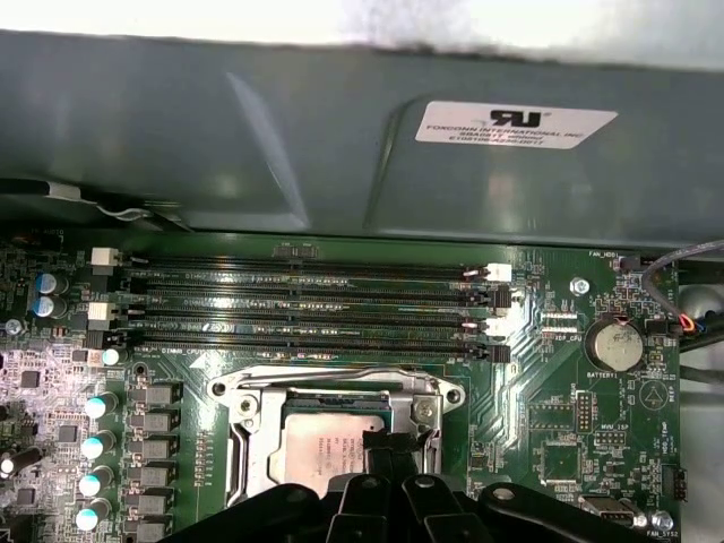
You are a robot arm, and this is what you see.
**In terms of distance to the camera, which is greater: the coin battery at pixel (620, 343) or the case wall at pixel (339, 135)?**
coin battery

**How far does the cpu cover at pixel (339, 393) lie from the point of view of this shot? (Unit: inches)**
6.8

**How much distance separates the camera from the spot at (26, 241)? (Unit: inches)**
6.5

